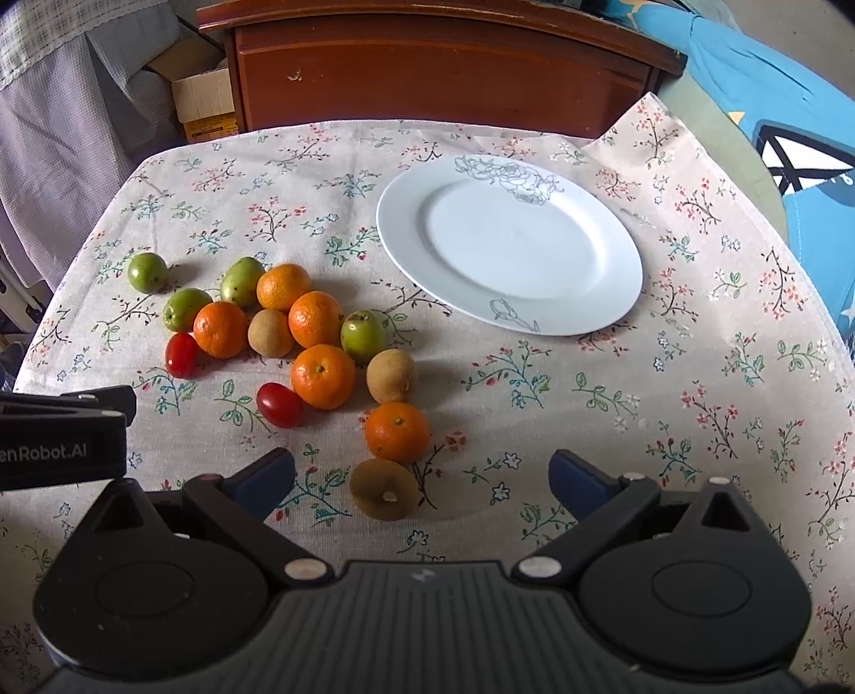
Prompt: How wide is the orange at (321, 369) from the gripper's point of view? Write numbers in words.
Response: Thirty-two millimetres.

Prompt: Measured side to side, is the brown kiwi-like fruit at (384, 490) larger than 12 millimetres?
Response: Yep.

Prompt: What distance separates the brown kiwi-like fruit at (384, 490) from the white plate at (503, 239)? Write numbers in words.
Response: Two hundred two millimetres.

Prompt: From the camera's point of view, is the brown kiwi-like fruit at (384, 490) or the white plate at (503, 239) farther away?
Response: The white plate.

